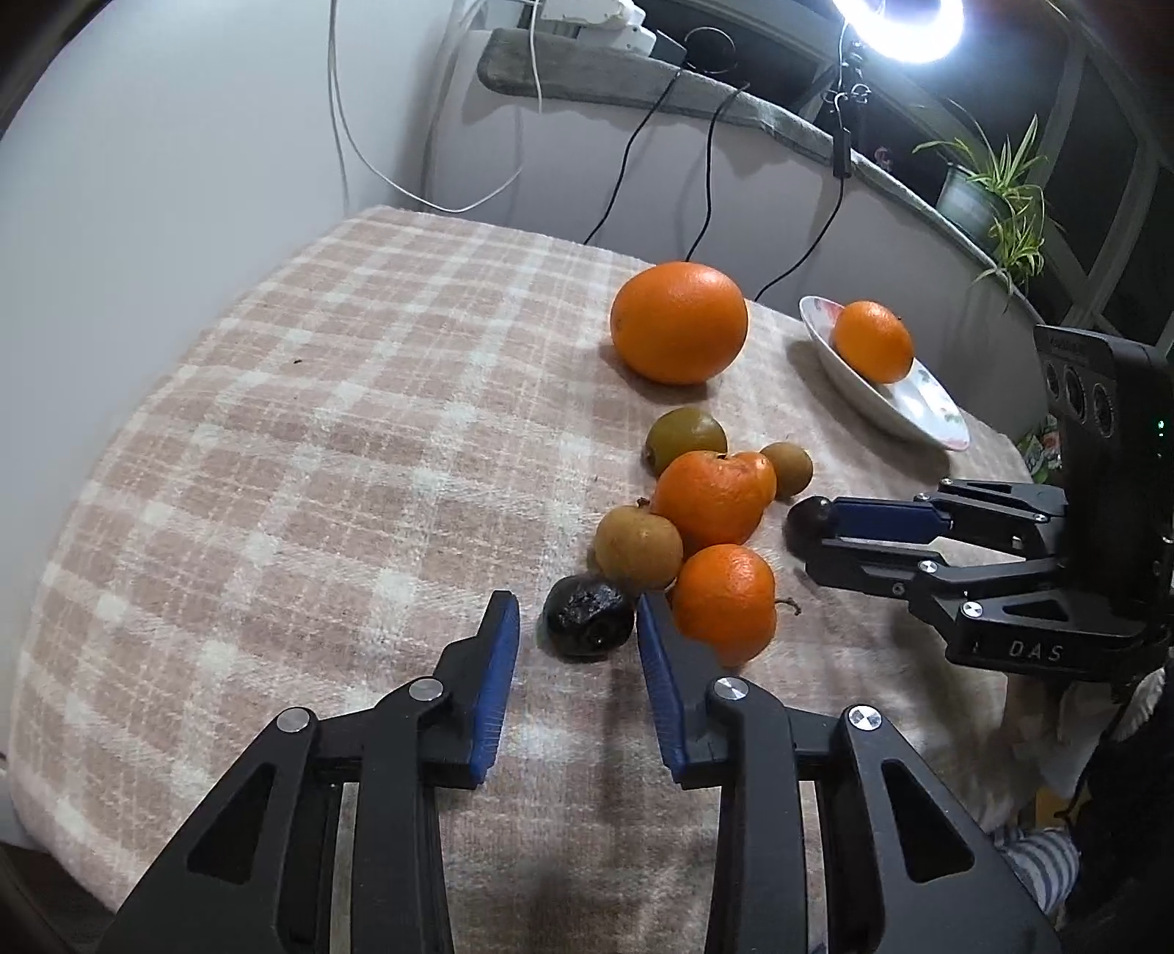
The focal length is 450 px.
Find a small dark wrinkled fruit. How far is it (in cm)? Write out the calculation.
Pixel: (588, 614)
Edge pixels: (589, 576), (589, 658)
Size in pixels = 658 - 576 = 82 px
Physical size ≈ 2.3 cm
Depth = focal length · physical size / size in pixels = 450 · 2.3 / 82 = 12.6 cm
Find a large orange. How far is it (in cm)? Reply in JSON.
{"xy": [679, 316], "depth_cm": 19.1}
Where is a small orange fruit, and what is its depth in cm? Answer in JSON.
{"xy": [723, 594], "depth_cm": 11.7}
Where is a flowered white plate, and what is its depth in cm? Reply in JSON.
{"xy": [915, 409], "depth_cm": 30.3}
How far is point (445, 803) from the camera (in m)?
0.087
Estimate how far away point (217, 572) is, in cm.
10.5
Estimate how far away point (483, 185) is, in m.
0.433
